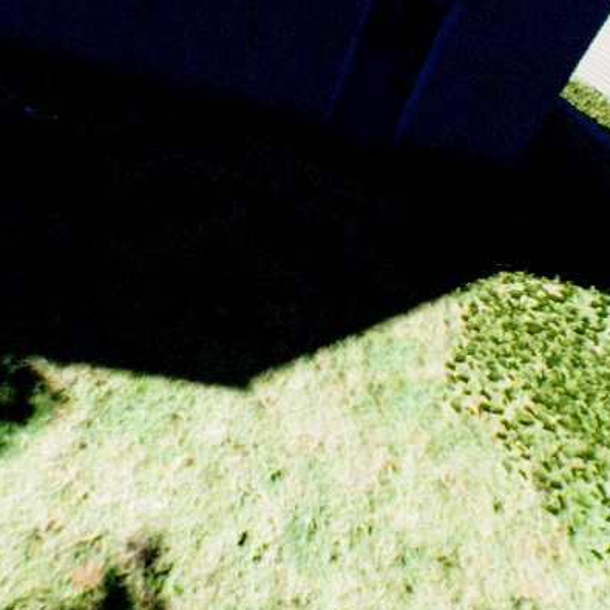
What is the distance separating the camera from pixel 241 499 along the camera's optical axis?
3.19 meters

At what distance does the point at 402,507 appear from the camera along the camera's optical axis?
138 inches

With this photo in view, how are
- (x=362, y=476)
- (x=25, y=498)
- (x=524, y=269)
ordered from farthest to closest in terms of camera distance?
1. (x=524, y=269)
2. (x=362, y=476)
3. (x=25, y=498)

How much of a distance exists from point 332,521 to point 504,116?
6549 mm

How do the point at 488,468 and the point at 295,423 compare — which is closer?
the point at 295,423

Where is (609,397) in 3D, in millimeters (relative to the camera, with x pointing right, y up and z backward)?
(2770, -811, -4909)

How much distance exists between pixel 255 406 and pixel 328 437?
1.85 feet

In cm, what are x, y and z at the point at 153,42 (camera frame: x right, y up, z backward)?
(-212, 366, -635)

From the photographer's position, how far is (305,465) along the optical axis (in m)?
3.49

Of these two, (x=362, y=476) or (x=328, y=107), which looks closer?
(x=362, y=476)

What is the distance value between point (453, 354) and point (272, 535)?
244cm

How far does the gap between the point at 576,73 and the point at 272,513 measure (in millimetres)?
19230

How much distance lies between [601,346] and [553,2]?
4479 mm

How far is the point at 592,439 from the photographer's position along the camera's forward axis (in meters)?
4.46

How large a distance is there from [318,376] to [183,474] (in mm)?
1341

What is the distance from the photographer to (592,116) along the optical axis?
12957mm

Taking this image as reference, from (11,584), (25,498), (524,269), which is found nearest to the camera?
(11,584)

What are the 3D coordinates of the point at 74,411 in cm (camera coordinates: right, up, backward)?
(-151, -68, -321)

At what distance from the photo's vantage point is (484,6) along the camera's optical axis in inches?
249

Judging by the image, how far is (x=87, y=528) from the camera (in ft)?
9.17

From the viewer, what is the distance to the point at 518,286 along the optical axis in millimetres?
5950

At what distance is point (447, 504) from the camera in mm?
3641
